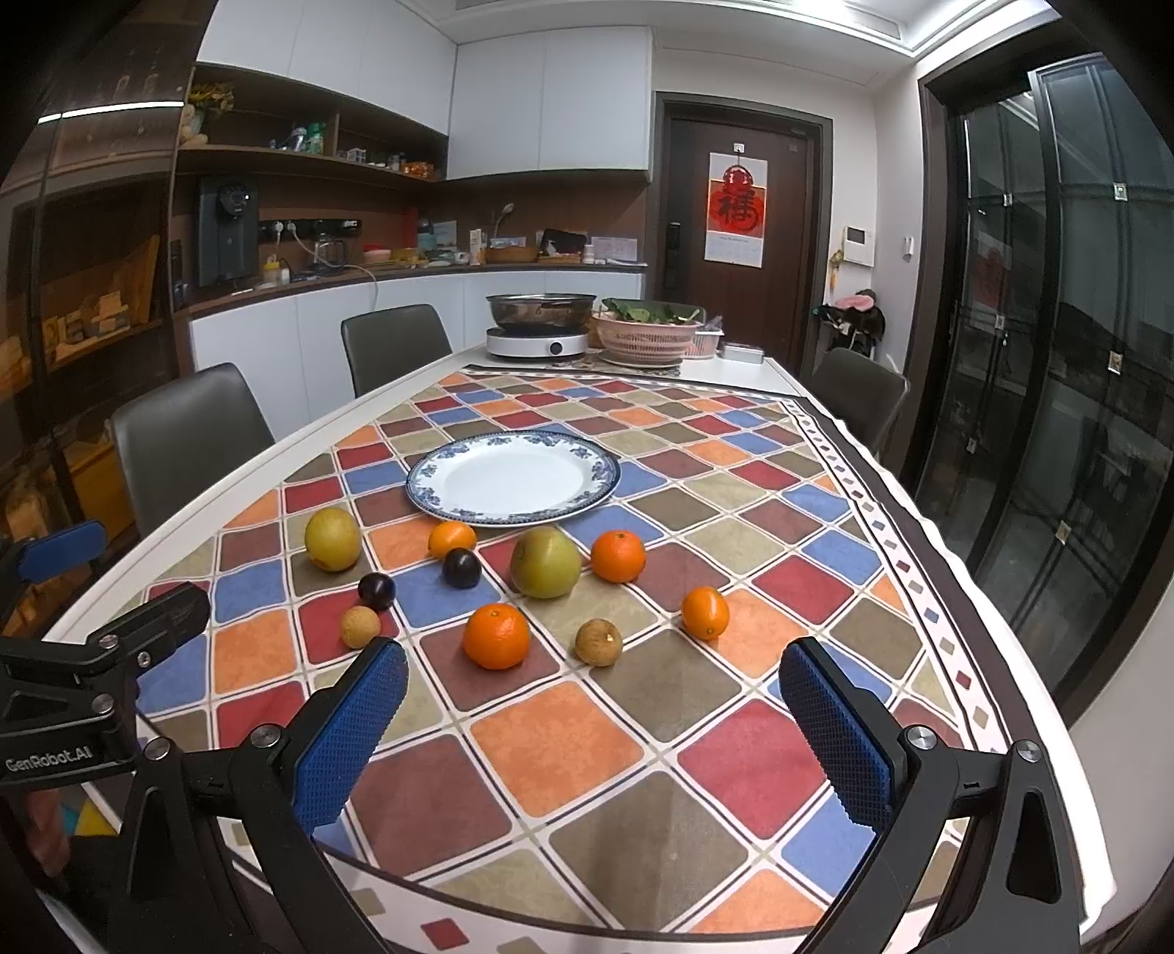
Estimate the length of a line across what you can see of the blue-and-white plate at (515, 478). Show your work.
Actual span ≈ 21.7 cm
Opposite edges: (406, 489), (619, 469)
Span in pixels = √((619 − 406)² + (489 − 469)²) = 214 px
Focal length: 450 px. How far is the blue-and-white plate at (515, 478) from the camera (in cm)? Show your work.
Distance from the camera = focal length × actual span ÷ span in pixels = 450 × 21.7 ÷ 214 = 45.6 cm
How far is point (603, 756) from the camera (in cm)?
20.6
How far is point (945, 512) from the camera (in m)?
1.485
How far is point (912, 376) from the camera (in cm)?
159.4
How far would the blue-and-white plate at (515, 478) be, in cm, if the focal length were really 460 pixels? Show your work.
Distance from the camera = focal length × actual span ÷ span in pixels = 460 × 21.7 ÷ 214 = 46.6 cm
